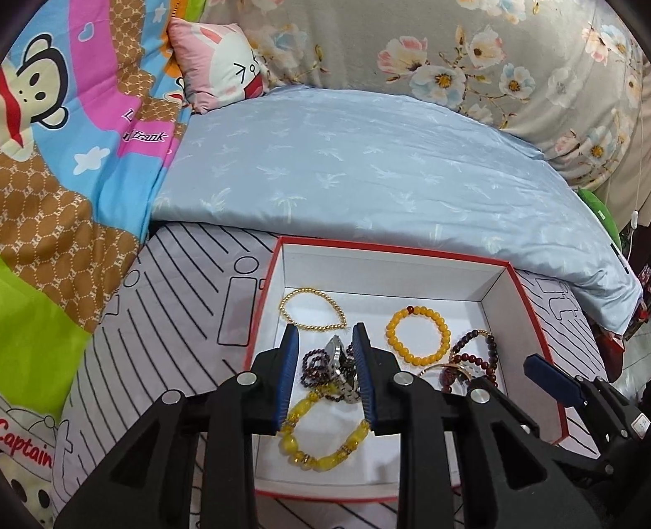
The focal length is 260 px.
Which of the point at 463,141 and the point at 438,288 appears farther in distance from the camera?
the point at 463,141

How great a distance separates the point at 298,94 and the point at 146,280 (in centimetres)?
76.8

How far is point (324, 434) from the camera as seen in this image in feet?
0.515

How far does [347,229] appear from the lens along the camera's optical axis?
0.277 meters

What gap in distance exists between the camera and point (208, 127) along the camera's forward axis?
1.579ft

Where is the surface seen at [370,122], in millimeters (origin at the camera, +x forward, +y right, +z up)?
(576, 115, 362)

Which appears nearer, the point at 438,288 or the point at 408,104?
the point at 438,288

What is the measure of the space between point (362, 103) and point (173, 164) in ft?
2.114

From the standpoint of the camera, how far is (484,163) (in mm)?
513

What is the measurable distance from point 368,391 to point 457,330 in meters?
0.195

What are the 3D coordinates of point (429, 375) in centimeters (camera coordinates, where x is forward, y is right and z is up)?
(19.5, 9.1, -9.6)

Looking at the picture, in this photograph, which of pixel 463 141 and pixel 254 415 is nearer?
pixel 254 415

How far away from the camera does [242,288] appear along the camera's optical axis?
24.3 centimetres

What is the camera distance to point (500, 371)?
0.638 feet

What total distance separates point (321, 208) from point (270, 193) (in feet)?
0.221

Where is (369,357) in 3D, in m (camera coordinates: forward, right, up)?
(0.091, 0.016, -0.035)

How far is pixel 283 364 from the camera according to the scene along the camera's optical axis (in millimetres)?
83

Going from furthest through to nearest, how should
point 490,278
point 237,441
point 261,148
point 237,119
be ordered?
point 237,119
point 261,148
point 490,278
point 237,441

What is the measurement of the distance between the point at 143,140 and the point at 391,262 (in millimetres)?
450

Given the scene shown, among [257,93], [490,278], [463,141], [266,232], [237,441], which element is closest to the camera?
[237,441]

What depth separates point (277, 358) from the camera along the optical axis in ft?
0.282

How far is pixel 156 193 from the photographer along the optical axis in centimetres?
28.7

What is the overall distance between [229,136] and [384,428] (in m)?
0.521
